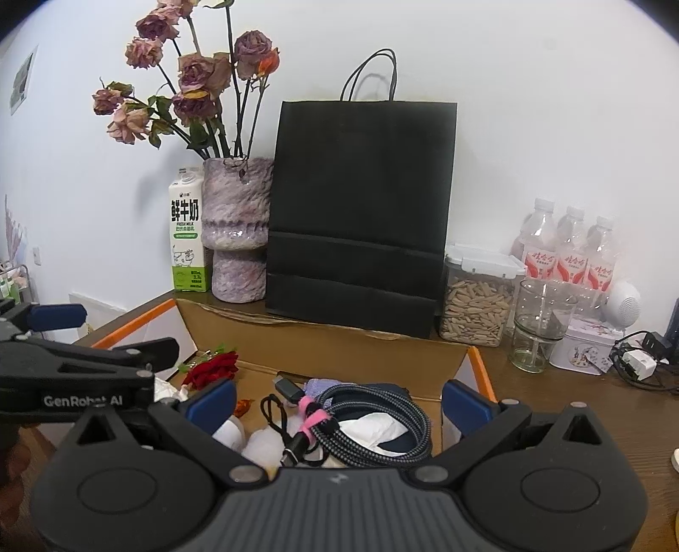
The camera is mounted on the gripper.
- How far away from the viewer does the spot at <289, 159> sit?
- 41.2 cm.
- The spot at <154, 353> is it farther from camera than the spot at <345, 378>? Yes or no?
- No.
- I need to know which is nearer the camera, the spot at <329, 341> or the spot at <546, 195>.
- The spot at <329, 341> is closest.
